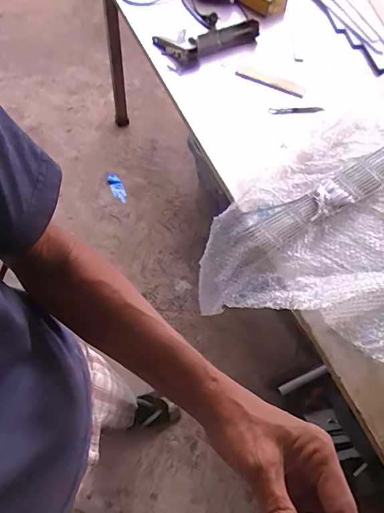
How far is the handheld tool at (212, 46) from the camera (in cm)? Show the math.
Opposite edges: (153, 44), (259, 25)
Physical size parallel to the image plane ≈ 32.1 cm
Apparent size = √((259 − 153)² + (44 − 25)²) = 108 px
Focal length ≈ 410 px
Distance = focal length × physical size ÷ apparent size = 410 × 32.1 ÷ 108 = 121.9 cm
